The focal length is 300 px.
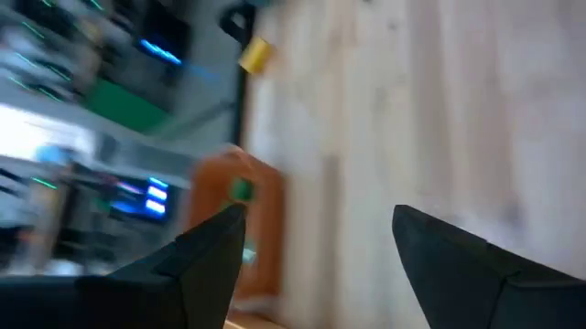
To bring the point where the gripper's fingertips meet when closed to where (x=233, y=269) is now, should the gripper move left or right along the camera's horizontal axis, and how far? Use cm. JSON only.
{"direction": "left", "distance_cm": 2.9}

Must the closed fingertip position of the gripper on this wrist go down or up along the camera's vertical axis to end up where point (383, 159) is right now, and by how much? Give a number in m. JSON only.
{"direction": "up", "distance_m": 0.028}

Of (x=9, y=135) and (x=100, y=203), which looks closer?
(x=100, y=203)

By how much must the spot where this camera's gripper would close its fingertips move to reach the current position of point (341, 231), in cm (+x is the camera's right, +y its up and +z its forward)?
(4.3, -5.5, 23.4)

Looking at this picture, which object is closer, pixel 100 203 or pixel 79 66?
pixel 100 203

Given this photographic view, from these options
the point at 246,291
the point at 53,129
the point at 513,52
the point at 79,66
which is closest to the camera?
the point at 513,52

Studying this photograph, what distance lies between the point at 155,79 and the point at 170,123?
942 millimetres

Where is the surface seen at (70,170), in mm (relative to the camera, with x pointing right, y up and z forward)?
(-2006, -27, 2609)

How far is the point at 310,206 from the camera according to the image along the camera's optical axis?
0.39 m

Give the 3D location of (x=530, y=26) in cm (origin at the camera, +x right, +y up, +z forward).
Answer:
(21.0, 12.7, 26.2)

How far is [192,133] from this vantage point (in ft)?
8.82

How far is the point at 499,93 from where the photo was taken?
0.872 ft

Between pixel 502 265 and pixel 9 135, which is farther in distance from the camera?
pixel 9 135

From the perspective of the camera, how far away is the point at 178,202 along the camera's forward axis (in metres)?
2.73

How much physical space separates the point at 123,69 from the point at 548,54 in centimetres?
386.6

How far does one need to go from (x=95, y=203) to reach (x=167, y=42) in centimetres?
200.0

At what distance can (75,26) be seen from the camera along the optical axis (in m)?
3.26

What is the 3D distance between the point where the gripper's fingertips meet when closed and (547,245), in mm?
210

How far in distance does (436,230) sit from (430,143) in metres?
0.24

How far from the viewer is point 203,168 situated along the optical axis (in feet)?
1.53

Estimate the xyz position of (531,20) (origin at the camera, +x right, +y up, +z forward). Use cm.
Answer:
(21.1, 13.2, 26.3)

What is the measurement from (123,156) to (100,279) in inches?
56.21

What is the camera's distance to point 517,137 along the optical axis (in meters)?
0.25

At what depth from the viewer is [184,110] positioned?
298.3cm

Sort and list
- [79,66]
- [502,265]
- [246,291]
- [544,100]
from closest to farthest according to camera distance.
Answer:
[502,265] < [544,100] < [246,291] < [79,66]

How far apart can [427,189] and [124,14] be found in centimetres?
408.3

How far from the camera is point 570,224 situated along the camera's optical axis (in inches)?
8.32
